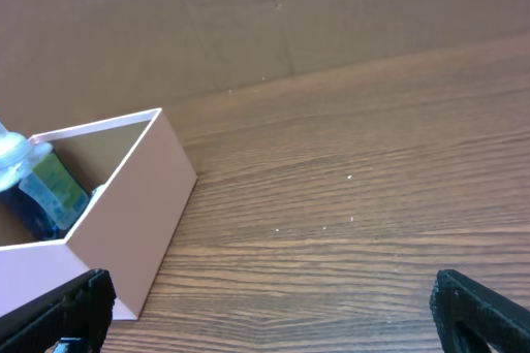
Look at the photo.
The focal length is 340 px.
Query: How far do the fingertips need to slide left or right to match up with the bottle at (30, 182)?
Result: 25.2 cm left
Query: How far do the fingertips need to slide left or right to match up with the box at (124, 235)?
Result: 12.1 cm left
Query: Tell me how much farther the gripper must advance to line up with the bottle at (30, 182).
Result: 23.9 cm
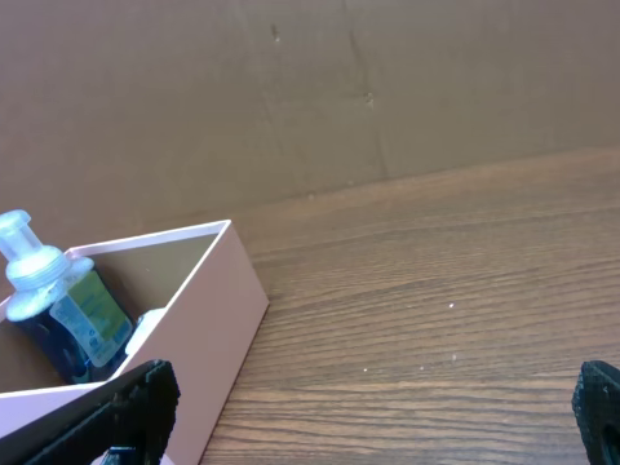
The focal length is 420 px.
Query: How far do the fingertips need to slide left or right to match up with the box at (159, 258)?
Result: 21.2 cm left
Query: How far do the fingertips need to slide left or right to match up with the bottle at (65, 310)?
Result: 26.5 cm left
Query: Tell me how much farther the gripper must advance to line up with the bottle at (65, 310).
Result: 22.5 cm
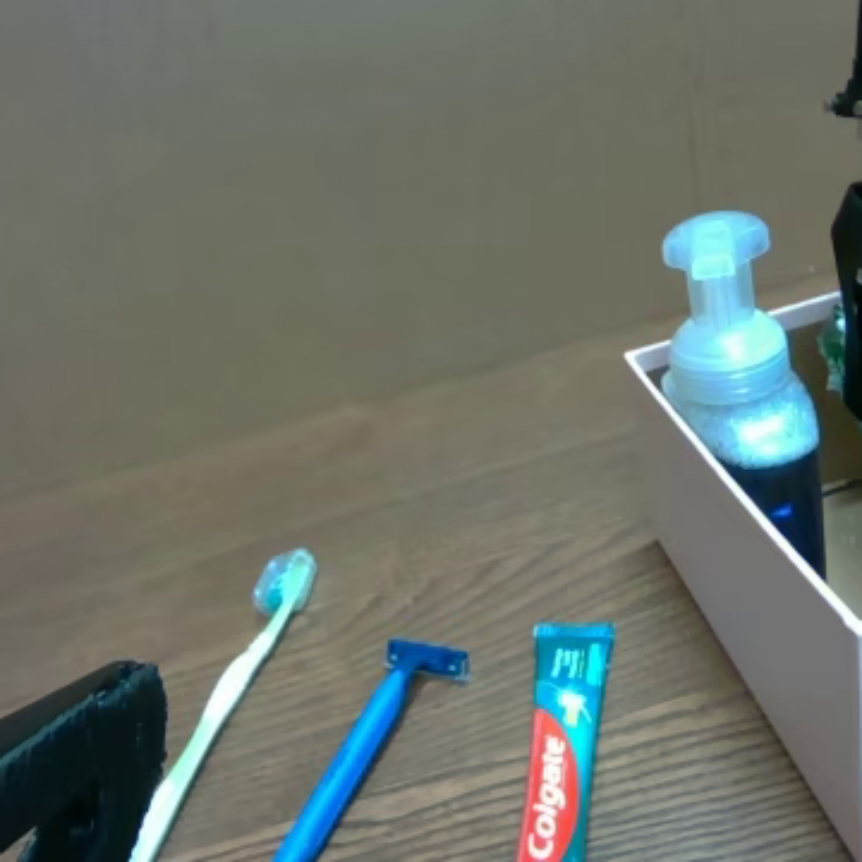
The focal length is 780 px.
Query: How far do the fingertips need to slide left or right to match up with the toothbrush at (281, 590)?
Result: 13.3 cm left
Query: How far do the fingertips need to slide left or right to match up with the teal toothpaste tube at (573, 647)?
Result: 1.8 cm right
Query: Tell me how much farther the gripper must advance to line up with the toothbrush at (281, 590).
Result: 26.1 cm
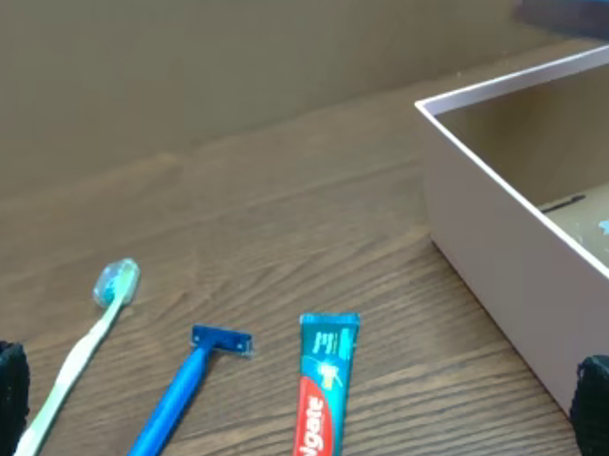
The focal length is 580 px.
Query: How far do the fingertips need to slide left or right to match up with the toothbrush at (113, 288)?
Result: 13.3 cm left
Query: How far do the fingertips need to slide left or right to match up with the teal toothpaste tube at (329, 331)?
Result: 1.8 cm right
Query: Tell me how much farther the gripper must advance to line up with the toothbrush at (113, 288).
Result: 26.0 cm
